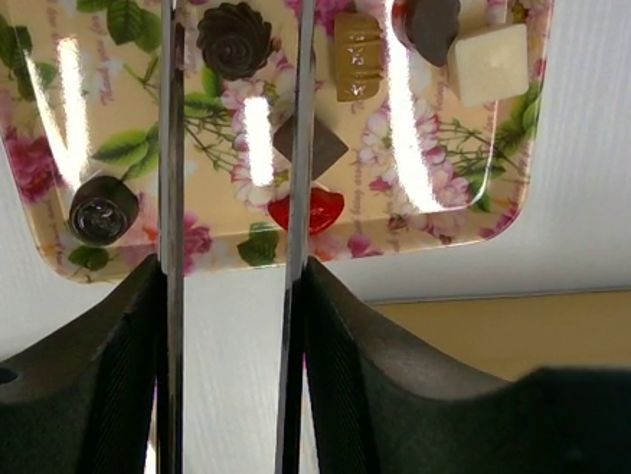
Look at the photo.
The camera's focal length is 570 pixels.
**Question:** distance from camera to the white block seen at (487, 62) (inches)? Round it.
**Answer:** It's 8 inches away.

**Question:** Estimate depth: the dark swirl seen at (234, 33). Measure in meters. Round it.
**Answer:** Close to 0.20 meters.

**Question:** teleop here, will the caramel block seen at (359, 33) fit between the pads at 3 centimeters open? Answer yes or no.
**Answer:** Yes

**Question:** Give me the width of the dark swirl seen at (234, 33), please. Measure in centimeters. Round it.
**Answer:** Approximately 3 centimeters.

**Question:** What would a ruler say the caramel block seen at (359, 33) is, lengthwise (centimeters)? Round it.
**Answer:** 3 centimeters, roughly.

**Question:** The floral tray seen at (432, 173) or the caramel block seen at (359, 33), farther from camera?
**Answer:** That would be the floral tray.

